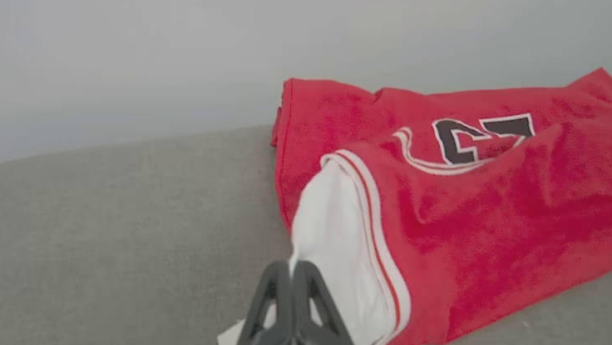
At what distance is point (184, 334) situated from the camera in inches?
9.43

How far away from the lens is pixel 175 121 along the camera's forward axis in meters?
0.483

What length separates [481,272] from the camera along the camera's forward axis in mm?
255

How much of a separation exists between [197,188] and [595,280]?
0.974ft

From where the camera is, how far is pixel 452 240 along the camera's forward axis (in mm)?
256

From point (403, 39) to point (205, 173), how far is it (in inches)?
10.36

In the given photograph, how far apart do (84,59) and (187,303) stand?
0.292m

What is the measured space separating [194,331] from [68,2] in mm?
316

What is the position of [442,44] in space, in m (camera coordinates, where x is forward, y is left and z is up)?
(0.467, -0.149, 0.139)

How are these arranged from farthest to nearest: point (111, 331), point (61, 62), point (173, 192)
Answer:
point (61, 62), point (173, 192), point (111, 331)

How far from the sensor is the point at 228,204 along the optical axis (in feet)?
1.016

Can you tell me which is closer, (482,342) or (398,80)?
(482,342)

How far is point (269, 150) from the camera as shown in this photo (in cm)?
35.2

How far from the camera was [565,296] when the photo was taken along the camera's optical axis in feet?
0.892

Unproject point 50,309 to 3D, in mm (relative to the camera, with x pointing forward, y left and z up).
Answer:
(246, 163, -87)

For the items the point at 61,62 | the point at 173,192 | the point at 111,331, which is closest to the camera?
the point at 111,331

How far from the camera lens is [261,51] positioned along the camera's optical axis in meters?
0.436

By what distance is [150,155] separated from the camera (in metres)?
0.342

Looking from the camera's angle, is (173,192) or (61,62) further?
(61,62)

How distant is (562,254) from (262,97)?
33.2cm

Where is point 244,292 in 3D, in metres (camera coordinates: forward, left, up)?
(0.260, 0.040, -0.078)

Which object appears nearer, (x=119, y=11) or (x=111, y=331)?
(x=111, y=331)

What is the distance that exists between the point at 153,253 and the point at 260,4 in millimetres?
254
